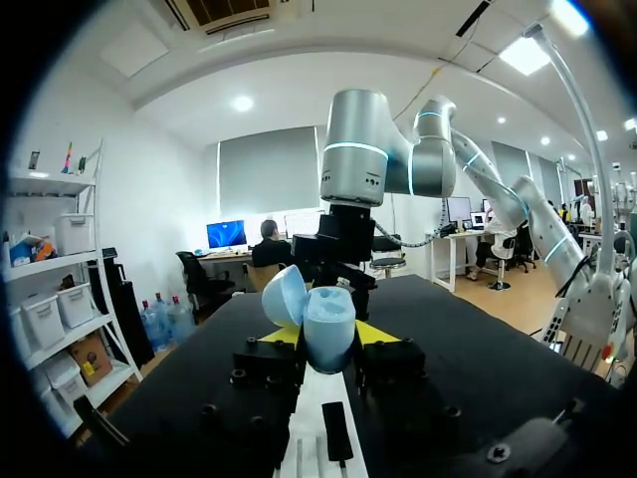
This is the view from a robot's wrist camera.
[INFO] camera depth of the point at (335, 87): 1.90 m
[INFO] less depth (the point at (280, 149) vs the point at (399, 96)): The point at (399, 96)
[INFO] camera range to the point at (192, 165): 2.55 m
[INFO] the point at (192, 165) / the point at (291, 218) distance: 1.81 m
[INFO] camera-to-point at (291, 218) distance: 2.69 m
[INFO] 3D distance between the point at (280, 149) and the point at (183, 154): 1.48 m
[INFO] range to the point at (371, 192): 0.27 m
